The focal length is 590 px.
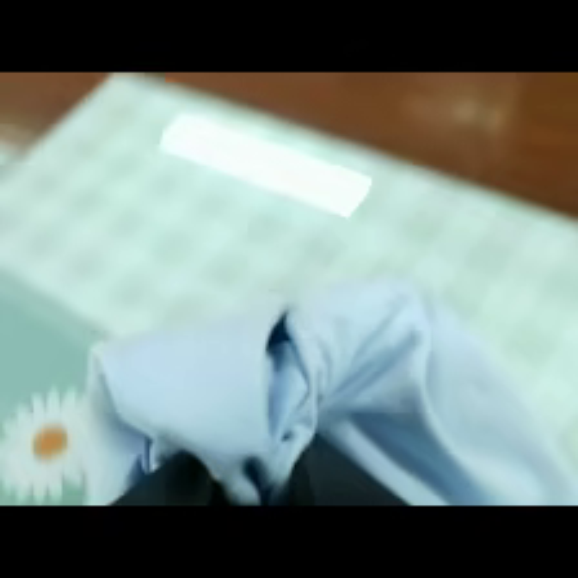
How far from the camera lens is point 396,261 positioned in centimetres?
60.4

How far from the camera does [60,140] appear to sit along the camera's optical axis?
2.572ft

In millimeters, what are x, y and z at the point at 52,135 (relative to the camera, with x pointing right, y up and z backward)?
(-261, 245, -779)

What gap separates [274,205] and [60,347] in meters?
0.282

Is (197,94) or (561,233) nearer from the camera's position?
(561,233)

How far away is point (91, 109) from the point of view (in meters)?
0.796

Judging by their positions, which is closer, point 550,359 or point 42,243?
point 550,359

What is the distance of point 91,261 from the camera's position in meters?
0.689

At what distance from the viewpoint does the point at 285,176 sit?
685mm

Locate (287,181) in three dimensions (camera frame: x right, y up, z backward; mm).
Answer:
(42, 161, -681)

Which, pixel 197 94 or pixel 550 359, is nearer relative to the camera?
pixel 550 359

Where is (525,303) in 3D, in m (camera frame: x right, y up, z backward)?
(0.257, 0.017, -0.556)

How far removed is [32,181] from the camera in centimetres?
76.4

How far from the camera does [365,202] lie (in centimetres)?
65.3

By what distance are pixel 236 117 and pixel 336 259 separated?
24.5 cm

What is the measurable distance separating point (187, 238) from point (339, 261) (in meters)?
0.179

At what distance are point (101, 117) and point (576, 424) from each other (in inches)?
26.09

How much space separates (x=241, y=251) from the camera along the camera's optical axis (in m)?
0.654

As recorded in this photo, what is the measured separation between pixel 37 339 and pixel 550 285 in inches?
20.10

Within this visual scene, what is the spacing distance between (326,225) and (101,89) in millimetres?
388

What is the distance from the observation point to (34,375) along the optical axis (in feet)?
1.949
